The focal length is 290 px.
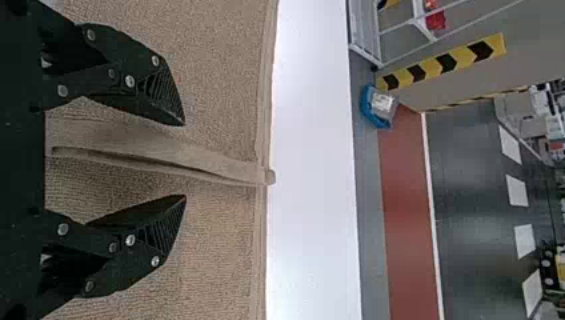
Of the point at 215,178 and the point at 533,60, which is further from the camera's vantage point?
the point at 533,60

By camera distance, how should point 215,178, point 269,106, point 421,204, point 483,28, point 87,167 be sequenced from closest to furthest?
point 87,167 → point 215,178 → point 269,106 → point 483,28 → point 421,204

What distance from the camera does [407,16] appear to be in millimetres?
2064

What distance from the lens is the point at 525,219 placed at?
6126 mm

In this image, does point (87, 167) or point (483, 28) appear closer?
point (87, 167)

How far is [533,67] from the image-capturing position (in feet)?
6.011

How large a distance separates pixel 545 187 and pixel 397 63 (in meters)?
10.274

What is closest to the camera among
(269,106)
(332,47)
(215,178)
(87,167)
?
(87,167)

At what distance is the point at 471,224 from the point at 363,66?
2607mm

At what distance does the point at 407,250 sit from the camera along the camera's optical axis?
7.234 ft

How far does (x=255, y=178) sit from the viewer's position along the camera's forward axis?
0.274 meters

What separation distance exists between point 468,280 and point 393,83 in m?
2.448

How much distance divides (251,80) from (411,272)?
2346mm

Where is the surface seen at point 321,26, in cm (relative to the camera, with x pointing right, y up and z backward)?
(4.8, 18.1, -39.4)

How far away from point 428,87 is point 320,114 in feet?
6.867

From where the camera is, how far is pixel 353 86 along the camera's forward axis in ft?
6.453

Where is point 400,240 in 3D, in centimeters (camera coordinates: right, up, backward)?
(84.6, -61.0, -214.7)

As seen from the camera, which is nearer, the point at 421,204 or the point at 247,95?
the point at 247,95

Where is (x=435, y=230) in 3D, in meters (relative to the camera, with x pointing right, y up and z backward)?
(1.356, -0.652, -2.633)

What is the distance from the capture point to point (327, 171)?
35.7 centimetres

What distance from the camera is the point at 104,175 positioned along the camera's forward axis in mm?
206

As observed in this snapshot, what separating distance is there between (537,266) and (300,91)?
8.398 m

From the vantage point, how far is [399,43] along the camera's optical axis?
2.037m
